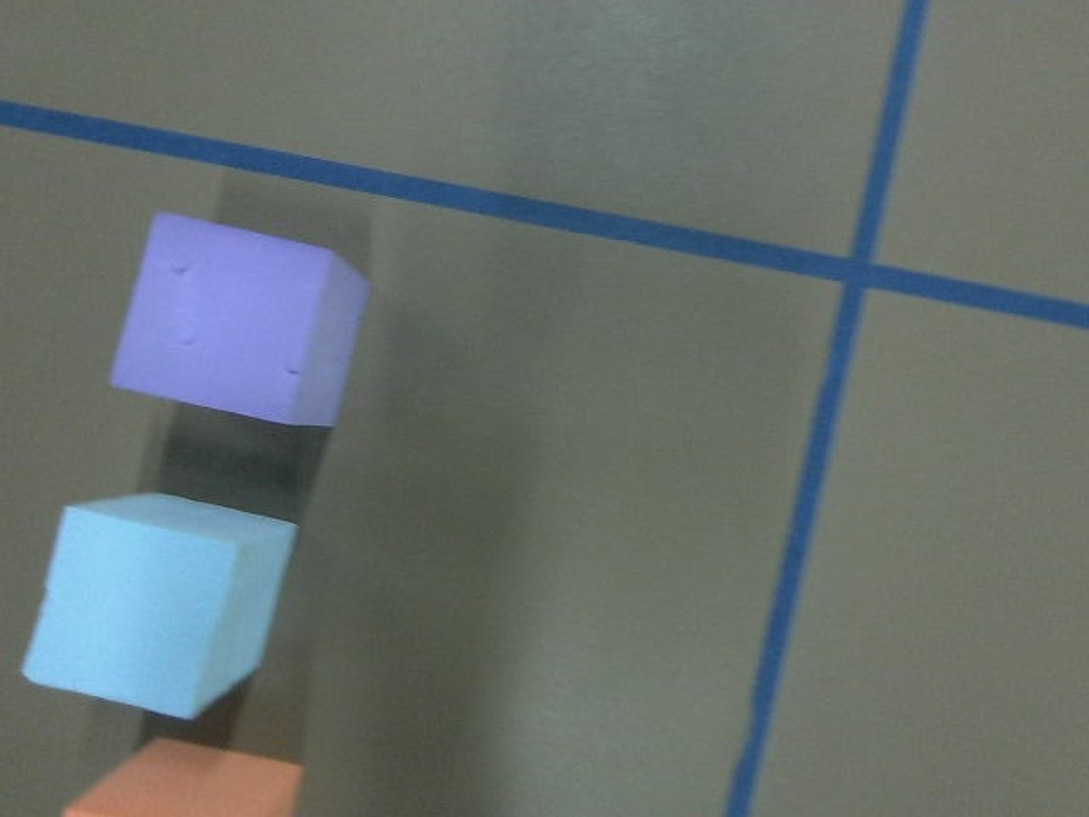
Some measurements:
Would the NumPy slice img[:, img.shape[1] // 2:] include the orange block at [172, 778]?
No.
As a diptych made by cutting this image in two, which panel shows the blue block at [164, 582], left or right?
Left.
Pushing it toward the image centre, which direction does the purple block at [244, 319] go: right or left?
Right.
